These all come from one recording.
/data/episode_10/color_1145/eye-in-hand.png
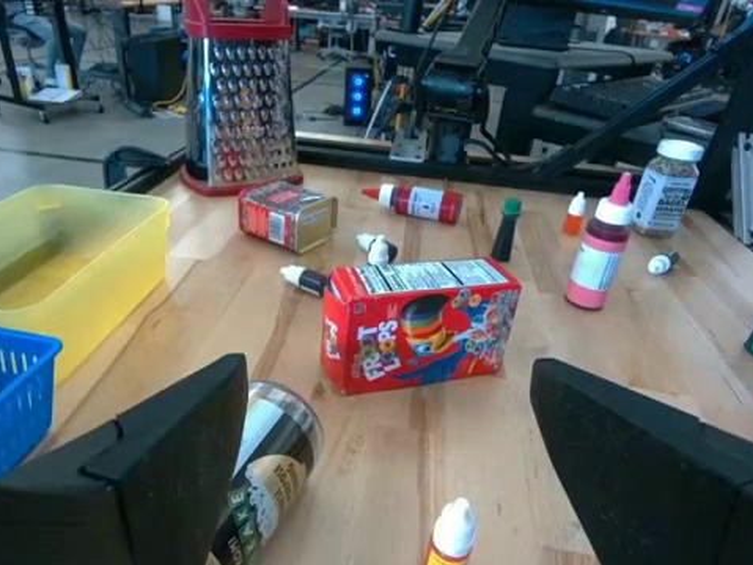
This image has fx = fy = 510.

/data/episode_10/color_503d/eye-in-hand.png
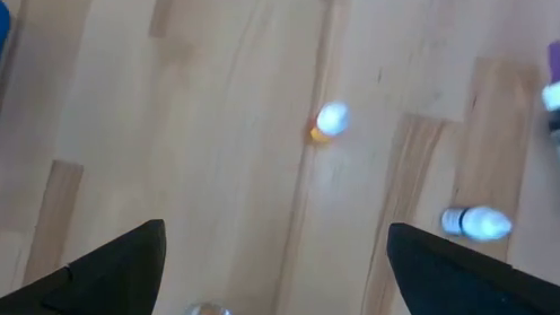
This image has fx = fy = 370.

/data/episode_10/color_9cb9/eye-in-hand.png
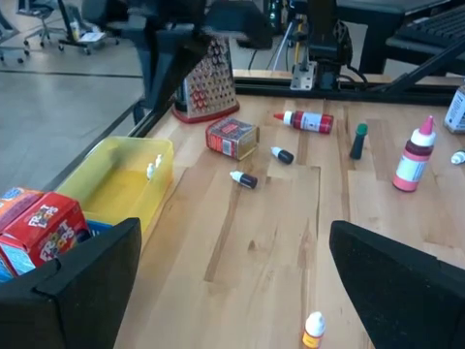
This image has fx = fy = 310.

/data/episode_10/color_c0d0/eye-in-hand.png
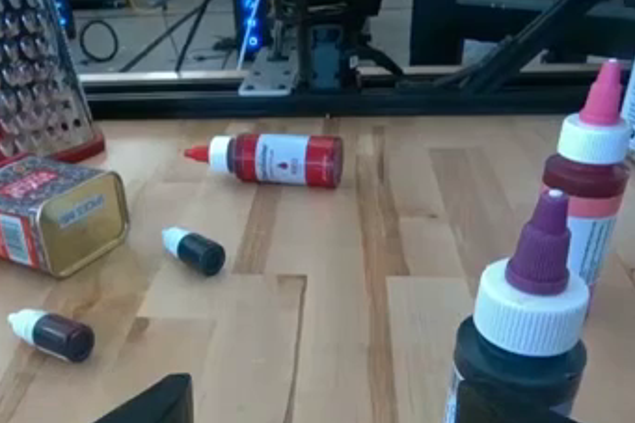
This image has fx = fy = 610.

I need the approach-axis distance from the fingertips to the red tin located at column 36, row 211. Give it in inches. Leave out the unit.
9.0

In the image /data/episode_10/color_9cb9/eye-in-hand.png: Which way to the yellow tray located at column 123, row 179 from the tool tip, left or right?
left

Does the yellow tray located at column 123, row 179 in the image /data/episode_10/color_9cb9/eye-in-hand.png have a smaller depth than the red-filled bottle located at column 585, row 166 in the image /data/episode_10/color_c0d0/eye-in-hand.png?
No.

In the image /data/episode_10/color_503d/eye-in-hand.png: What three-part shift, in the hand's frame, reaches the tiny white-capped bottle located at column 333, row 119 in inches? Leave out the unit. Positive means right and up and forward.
[1.6, 0.6, 4.2]

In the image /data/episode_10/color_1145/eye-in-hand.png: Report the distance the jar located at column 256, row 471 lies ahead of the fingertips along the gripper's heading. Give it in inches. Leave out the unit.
3.0

